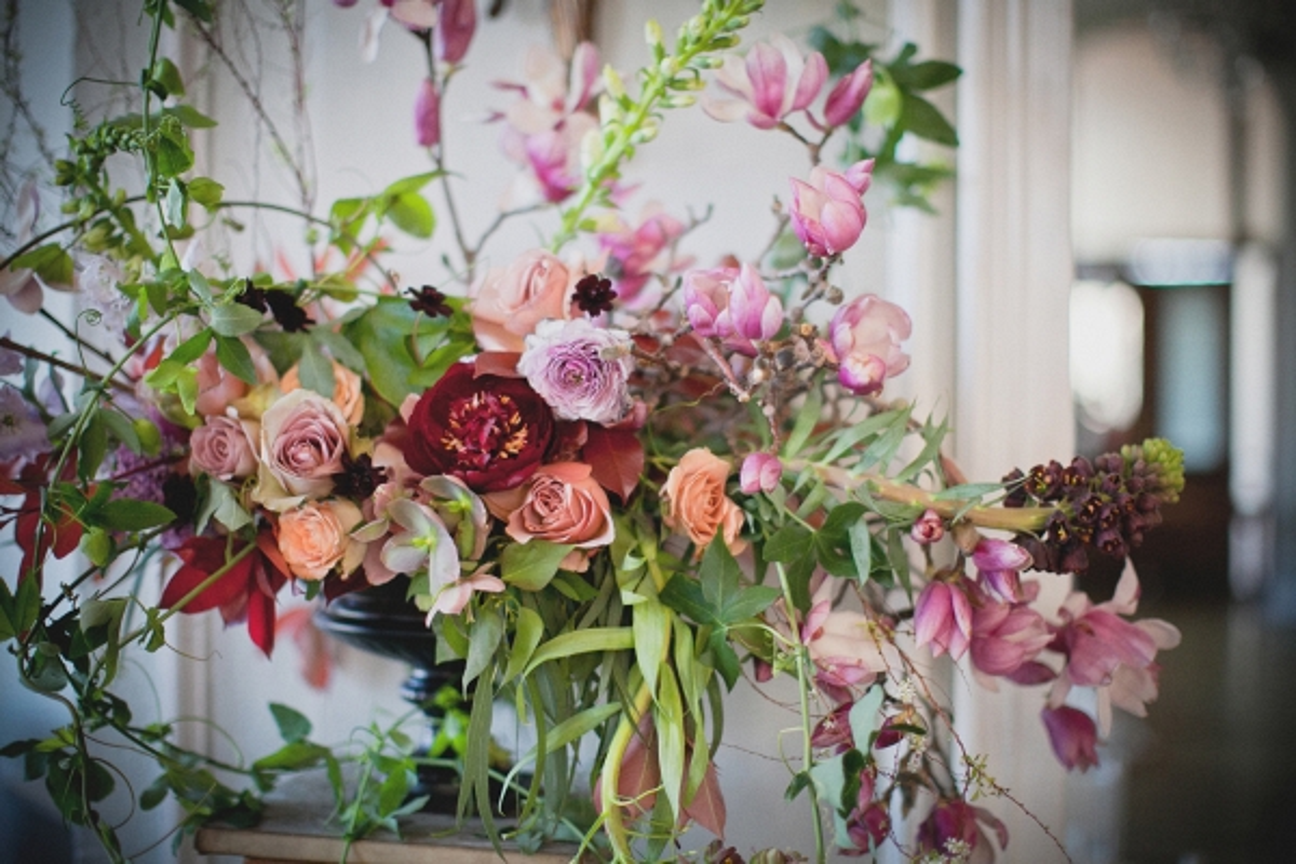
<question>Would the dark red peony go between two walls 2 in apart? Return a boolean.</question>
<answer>false</answer>
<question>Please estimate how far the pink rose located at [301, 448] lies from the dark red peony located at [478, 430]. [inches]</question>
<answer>around 4.8 in</answer>
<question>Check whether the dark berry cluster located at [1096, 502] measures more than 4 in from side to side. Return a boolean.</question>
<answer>false</answer>
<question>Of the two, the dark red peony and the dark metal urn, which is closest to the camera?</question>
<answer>the dark red peony</answer>
